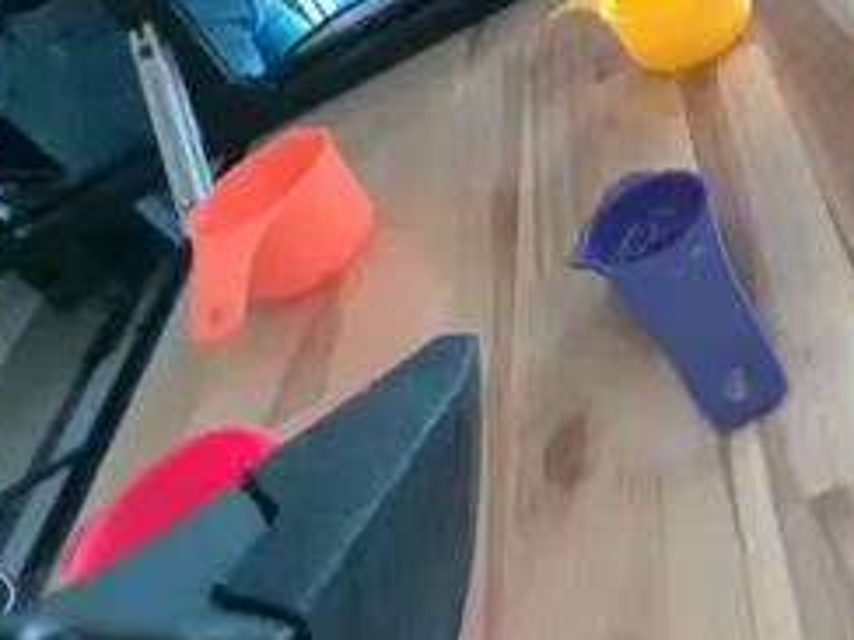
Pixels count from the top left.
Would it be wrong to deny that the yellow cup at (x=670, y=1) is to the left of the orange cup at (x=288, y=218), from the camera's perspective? no
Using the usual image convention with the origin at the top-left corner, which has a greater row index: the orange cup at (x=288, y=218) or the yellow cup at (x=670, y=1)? the orange cup
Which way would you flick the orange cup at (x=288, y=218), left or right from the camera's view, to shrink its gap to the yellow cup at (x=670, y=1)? right
